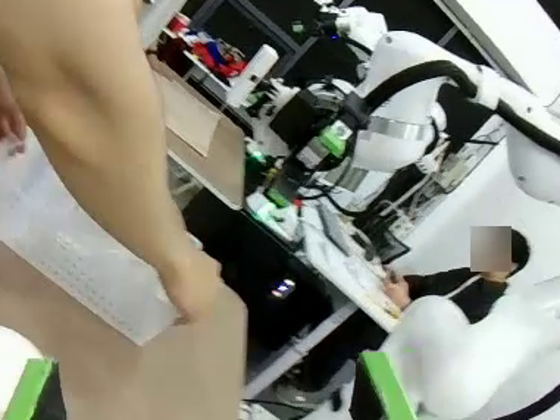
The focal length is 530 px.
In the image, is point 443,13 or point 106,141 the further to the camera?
point 443,13

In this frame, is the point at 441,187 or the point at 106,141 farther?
the point at 441,187

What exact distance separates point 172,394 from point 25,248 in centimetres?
23.6

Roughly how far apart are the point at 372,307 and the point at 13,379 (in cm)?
177.1

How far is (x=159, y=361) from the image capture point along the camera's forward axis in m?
0.606

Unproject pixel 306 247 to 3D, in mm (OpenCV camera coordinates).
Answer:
(97, 135, 1923)

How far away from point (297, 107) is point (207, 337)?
35.4cm

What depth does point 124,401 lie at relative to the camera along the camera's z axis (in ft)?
1.659

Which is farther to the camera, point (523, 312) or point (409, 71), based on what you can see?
point (523, 312)

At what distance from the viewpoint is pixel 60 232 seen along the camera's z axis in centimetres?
53.2

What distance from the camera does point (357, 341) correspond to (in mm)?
2467

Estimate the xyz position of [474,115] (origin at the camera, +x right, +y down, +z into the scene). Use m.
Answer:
(1.730, -0.832, 4.464)

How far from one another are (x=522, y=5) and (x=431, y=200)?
1960 millimetres

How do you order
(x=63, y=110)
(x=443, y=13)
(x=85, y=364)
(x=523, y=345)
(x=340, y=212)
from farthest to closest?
(x=443, y=13) → (x=340, y=212) → (x=523, y=345) → (x=85, y=364) → (x=63, y=110)

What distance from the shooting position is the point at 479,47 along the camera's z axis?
436.6cm

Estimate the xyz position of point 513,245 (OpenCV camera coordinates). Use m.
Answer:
(1.048, 0.154, 2.223)

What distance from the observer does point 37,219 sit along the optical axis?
528 mm

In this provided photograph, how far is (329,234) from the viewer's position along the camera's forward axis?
2.250 meters

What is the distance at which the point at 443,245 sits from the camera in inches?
164.94

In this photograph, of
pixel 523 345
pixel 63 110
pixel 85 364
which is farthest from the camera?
pixel 523 345

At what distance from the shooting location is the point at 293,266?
9.591 ft

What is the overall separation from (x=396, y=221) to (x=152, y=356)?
4131 millimetres

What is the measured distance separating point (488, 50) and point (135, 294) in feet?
14.841
